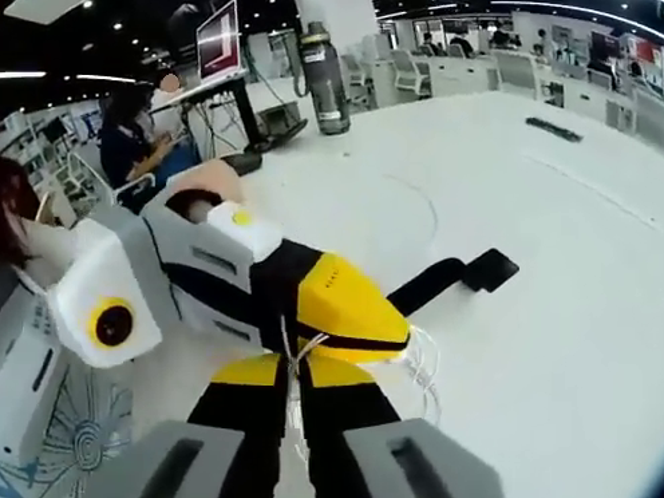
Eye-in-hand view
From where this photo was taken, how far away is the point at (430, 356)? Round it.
0.17 meters
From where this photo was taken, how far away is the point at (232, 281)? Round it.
0.12 meters
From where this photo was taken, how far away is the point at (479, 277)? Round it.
0.20 meters
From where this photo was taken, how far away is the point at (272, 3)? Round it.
3.76 meters
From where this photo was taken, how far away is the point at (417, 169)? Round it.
0.37 meters
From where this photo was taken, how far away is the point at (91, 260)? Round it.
0.09 meters
